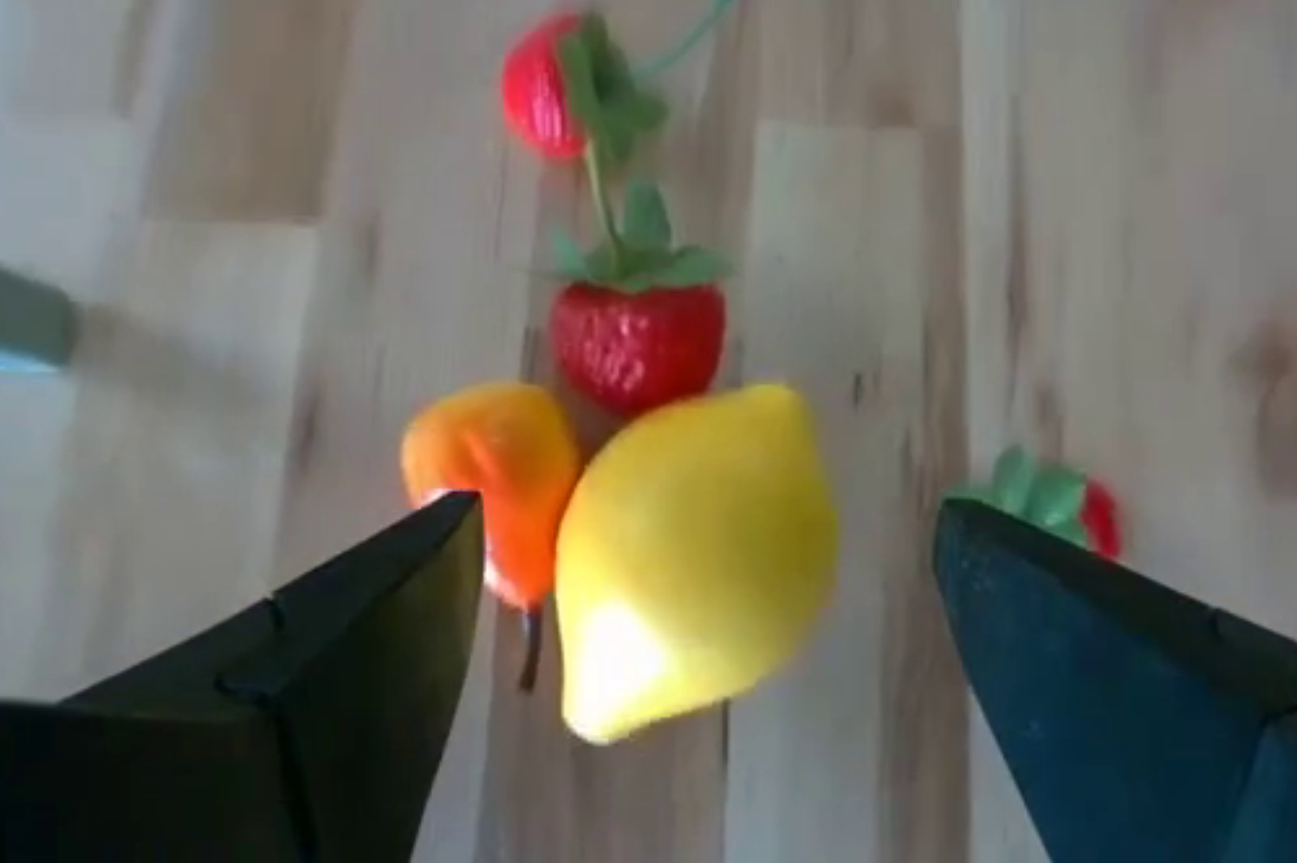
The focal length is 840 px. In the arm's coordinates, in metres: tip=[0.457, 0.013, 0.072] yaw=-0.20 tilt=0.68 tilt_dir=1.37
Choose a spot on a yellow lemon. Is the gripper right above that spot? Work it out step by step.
Yellow lemon: at (700, 521)
Going straight down, the gripper lands at: (704, 564)
Offset right in the picture ≈ -0.001 m
Offset up in the picture ≈ 0.006 m
Picture right, in the arm's axes = (cos(yaw), sin(yaw)) = (cos(-0.20), sin(-0.20)) = (0.980, -0.199)
Picture up, in the arm's axes = (-sin(yaw), cos(yaw)) = (0.199, 0.980)
Move = offset right × picture right + offset up × picture up = -0.001 × (0.980, -0.199) + 0.006 × (0.199, 0.980) = (0.000, 0.006) m
New position = tip + move = (0.457, 0.013) + (0.000, 0.006) = (0.457, 0.019) m
Length of the move = √(0.000² + 0.006²) = 0.006 m
Lined up (within 0.02 m)? 0.006 < 0.02, so yes
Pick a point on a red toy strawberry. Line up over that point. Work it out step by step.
Red toy strawberry: at (638, 321)
Going straight down, the gripper lands at: (704, 564)
Offset right in the picture ≈ -0.010 m
Offset up in the picture ≈ 0.040 m
Picture right, in the arm's axes = (cos(yaw), sin(yaw)) = (cos(-0.20), sin(-0.20)) = (0.980, -0.199)
Picture up, in the arm's axes = (-sin(yaw), cos(yaw)) = (0.199, 0.980)
Move = offset right × picture right + offset up × picture up = -0.010 × (0.980, -0.199) + 0.040 × (0.199, 0.980) = (-0.002, 0.041) m
New position = tip + move = (0.457, 0.013) + (-0.002, 0.041) = (0.455, 0.054) m
Length of the move = √((-0.002)² + 0.041²) = 0.041 m
Lined up before moving (within 0.02 m)? 0.041 ≥ 0.02, so no
